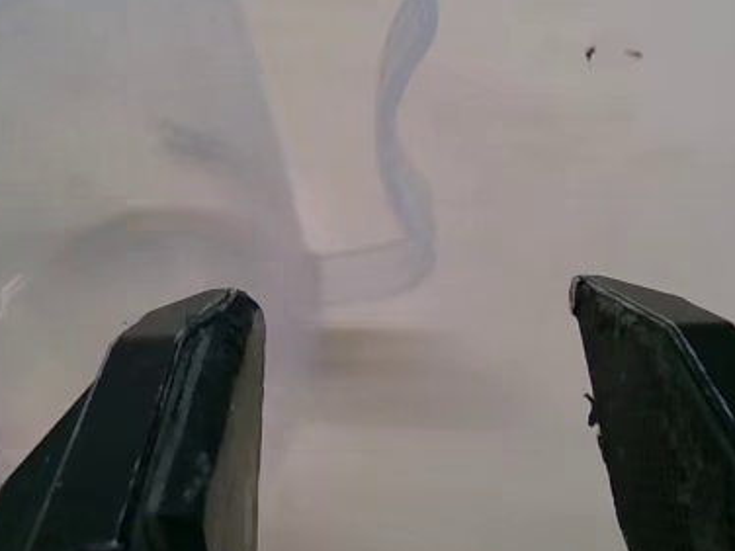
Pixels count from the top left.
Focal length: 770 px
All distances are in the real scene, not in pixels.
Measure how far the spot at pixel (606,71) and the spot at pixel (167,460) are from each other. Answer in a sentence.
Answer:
Going straight from the spot at pixel (606,71) to the spot at pixel (167,460) covers 17.4 centimetres.
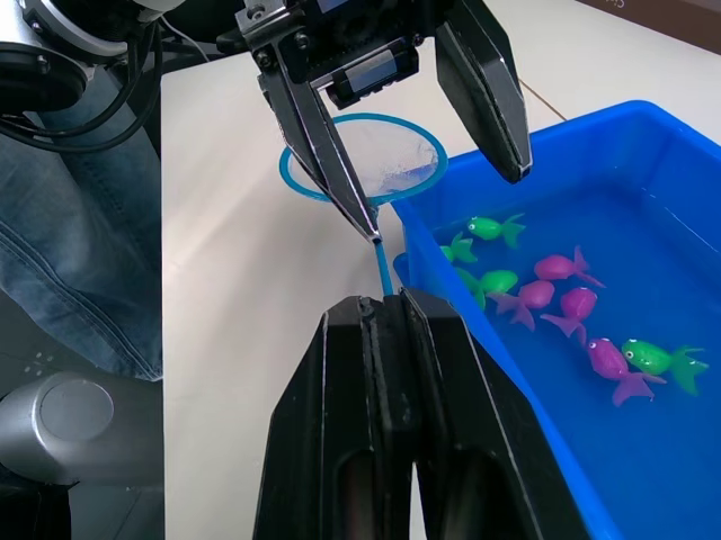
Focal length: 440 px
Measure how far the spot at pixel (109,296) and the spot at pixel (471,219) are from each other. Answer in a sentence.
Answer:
Going straight from the spot at pixel (109,296) to the spot at pixel (471,219) covers 65.5 centimetres.
